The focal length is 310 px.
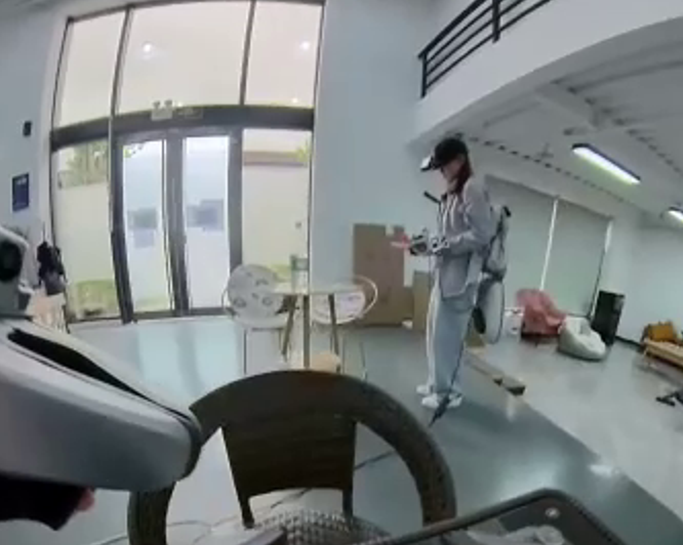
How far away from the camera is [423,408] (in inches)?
70.25

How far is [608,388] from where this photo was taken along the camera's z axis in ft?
8.773

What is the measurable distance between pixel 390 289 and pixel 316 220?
49.75 inches

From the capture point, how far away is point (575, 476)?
1047 mm

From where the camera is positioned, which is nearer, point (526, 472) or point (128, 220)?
point (526, 472)

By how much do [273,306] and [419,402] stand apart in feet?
3.991

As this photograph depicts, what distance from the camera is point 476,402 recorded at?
1.838 metres

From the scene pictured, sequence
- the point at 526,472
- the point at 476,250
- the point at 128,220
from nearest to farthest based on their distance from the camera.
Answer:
the point at 526,472 < the point at 476,250 < the point at 128,220

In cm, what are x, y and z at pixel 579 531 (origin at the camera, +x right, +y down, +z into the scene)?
(25.8, 25.4, 19.4)

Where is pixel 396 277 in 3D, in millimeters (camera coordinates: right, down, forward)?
(708, 51, 4040)

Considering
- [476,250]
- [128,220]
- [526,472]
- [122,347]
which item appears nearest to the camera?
[526,472]

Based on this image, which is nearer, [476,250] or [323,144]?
[476,250]

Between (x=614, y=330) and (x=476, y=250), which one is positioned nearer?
(x=476, y=250)

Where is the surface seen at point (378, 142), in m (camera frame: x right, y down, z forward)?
(0.429, -1.623, 3.944)

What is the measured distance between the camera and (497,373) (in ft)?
8.630

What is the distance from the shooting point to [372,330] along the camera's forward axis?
3.574m

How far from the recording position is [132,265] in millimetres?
3788

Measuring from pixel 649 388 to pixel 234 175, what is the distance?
19.048 feet

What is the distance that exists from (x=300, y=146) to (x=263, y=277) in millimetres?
2413

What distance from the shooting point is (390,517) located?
84.2 cm

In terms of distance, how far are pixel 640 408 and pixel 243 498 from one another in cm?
377.2

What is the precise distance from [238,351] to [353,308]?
1.287m

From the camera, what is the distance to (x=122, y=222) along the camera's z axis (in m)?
3.697
